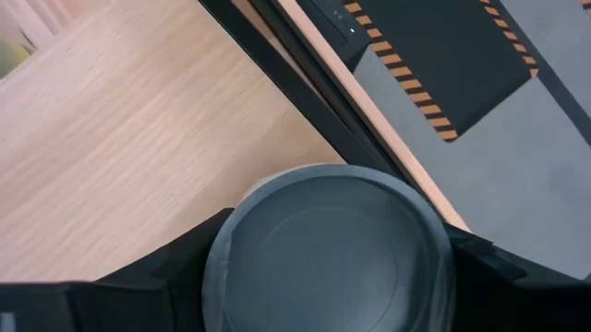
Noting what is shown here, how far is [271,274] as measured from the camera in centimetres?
8.6

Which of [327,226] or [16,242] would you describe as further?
[16,242]

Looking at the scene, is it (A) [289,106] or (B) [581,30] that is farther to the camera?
(B) [581,30]

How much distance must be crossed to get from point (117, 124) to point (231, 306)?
0.132 metres

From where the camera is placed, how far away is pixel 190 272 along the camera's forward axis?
0.224 ft

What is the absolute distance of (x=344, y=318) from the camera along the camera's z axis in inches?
3.46

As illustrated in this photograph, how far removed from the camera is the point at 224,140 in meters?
0.169

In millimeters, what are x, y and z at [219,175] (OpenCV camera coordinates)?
(-41, 4, 168)

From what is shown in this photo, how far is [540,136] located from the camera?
1.283 meters

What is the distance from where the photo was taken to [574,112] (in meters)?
1.296

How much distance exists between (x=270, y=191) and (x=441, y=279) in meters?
0.052

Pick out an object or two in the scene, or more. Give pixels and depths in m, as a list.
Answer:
- can (329,244): 0.090 m

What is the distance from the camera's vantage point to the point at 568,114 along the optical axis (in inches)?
50.97

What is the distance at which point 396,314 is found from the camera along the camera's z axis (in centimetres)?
8.6

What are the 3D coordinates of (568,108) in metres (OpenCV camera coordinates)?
(1.203, -0.261, 1.294)

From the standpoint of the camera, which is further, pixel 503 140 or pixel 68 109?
pixel 503 140

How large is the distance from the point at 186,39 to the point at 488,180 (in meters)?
1.409

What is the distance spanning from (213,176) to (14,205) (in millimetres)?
107
